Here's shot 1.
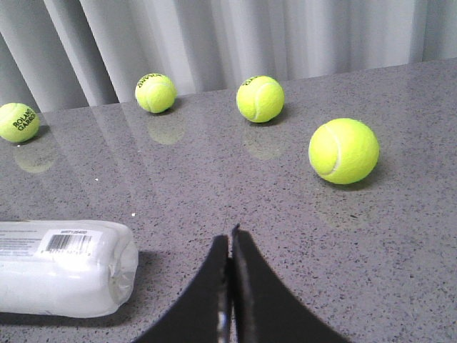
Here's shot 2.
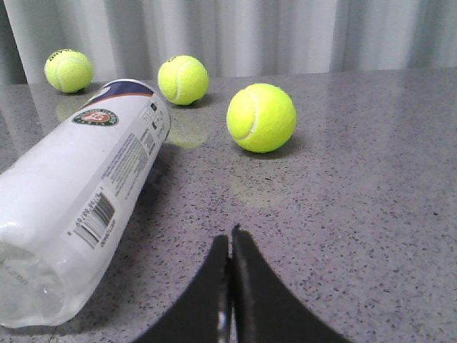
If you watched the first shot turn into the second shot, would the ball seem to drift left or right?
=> left
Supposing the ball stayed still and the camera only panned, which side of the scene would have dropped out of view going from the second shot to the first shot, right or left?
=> right
